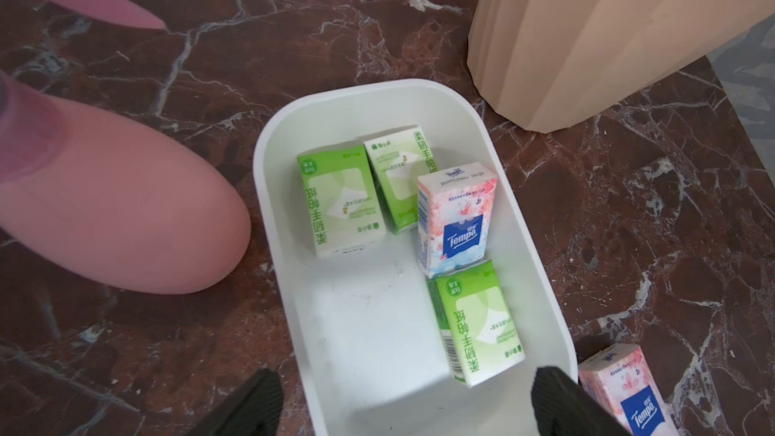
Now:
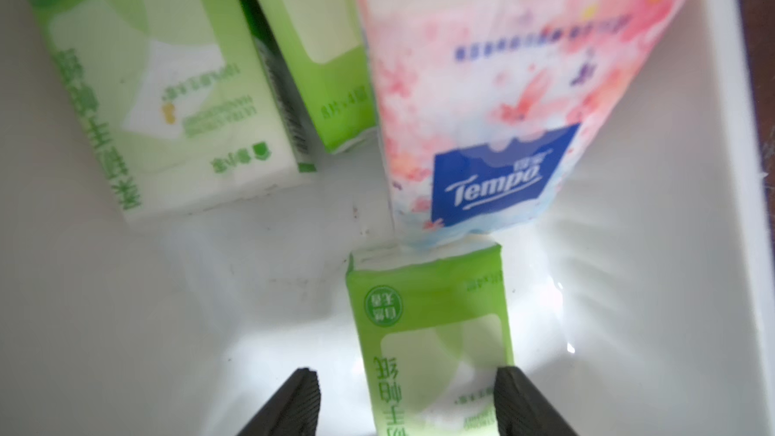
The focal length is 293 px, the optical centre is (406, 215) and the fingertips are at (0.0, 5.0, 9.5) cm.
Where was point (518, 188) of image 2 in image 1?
[470, 238]
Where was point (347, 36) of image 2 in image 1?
[408, 192]
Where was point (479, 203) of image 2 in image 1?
[458, 245]
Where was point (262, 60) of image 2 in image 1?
[378, 198]
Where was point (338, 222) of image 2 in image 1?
[388, 267]
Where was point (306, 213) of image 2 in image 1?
[373, 262]
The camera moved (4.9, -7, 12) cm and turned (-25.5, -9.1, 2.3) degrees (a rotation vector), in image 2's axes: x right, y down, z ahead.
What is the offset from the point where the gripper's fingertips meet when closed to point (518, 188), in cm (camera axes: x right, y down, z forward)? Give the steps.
In image 1: (470, 238)
Lens distortion: small
With the camera's turn undone = (470, 238) rotated by (25.5, 9.1, -2.3) degrees = (527, 96)
Disparity in y = 96 - 188 = -92 px
Pixels from centre = 96 - 215 = -119 px
Depth = (focal length * move down - pixels from centre * move ahead) / disparity = (293 * (-7) - (-119) * 12) / (-92) = (-2051 - (-1428)) / (-92) = -623 / (-92) = 6.8 cm
Right of the camera = (x - centre x) * depth / focal length = (518 - 406) * 6.8 / 293 = 2.6 cm
Down from the camera = (y - centre y) * depth / focal length = (188 - 215) * 6.8 / 293 = -0.6 cm
Offset = (right, down, depth) - fingertips = (2.6, -0.6, 6.8) - (0.0, 5.0, 9.5) = (2.6, -5.6, -2.7) cm
If I closed now, would that point be between the fingertips? no
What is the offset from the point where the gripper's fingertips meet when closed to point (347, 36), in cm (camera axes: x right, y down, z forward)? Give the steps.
In image 1: (408, 192)
Lens distortion: small
With the camera's turn undone = (408, 192) rotated by (25.5, 9.1, -2.3) degrees = (456, 43)
Disparity in x = 456 - 347 = 109 px
Pixels from centre = 456 - 406 = 50 px
Depth = (focal length * move right - pixels from centre * move ahead) / disparity = (293 * 4.9 - 50 * 12) / 109 = (1435.7 - 600) / 109 = 835.7 / 109 = 7.7 cm
Right of the camera ≈ -1.6 cm
Down from the camera ≈ -4.4 cm
Offset = (right, down, depth) - fingertips = (-1.6, -4.4, 7.7) - (0.0, 5.0, 9.5) = (-1.6, -9.4, -1.8) cm
If I closed now, would that point be between the fingertips? no
